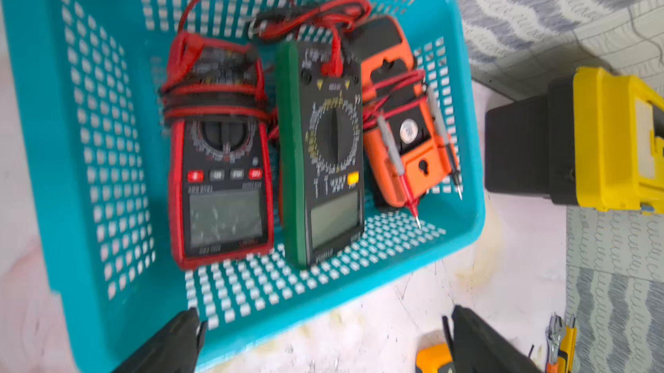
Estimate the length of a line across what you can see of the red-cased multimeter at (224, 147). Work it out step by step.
Actual span ~ 7.3 cm
Edges: (171, 151), (266, 145)
Span in the image = sqrt((266 - 171)**2 + (151 - 145)**2) = 95 px
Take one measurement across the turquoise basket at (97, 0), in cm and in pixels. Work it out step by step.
Actual span ~ 35.0 cm
Edges: (29, 165), (472, 101)
Span in the image = sqrt((472 - 29)**2 + (165 - 101)**2) = 448 px
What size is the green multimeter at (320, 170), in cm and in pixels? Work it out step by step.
Actual span ~ 16.2 cm
Edges: (316, 43), (324, 260)
Span in the image = sqrt((324 - 316)**2 + (260 - 43)**2) = 217 px
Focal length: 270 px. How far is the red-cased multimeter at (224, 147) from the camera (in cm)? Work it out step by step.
Distance = focal length * actual span / span in the image = 270 * 7.3 / 95 = 20.7 cm
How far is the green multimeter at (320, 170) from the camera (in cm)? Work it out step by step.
Distance = focal length * actual span / span in the image = 270 * 16.2 / 217 = 20.2 cm
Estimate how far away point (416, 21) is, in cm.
30.3
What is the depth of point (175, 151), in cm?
19.7
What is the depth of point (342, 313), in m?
0.326
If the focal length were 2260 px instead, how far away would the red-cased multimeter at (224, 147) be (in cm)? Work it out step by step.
Distance = focal length * actual span / span in the image = 2260 * 7.3 / 95 = 173.7 cm
